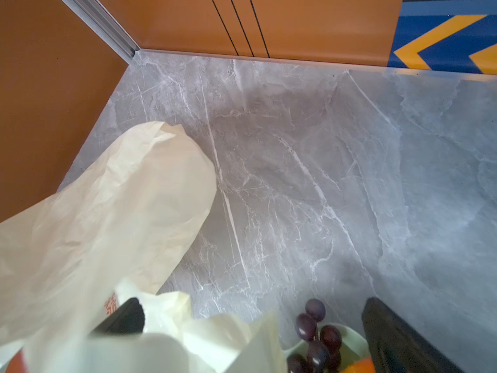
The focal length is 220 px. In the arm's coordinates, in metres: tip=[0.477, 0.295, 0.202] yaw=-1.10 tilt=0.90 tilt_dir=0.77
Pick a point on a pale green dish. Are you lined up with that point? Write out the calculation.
Pale green dish: at (354, 347)
Where the gripper would land if it went straight down: (308, 288)
Offset right in the picture: about 0.042 m
Offset up in the picture: about -0.039 m
Picture right, in the arm's axes = (cos(yaw), sin(yaw)) = (cos(-1.10), sin(-1.10)) = (0.454, -0.891)
Picture up, in the arm's axes = (-sin(yaw), cos(yaw)) = (0.891, 0.454)
Move = offset right * picture right + offset up * picture up = 0.042 * (0.454, -0.891) + (-0.039) * (0.891, 0.454) = (-0.016, -0.055) m
Goal = tip + move = (0.477, 0.295) + (-0.016, -0.055) = (0.461, 0.240) m
Distance to move = sqrt((-0.016)^2 + (-0.055)^2) = 0.057 m
Lined up (within 0.02 m)? 0.057 >= 0.02, so no
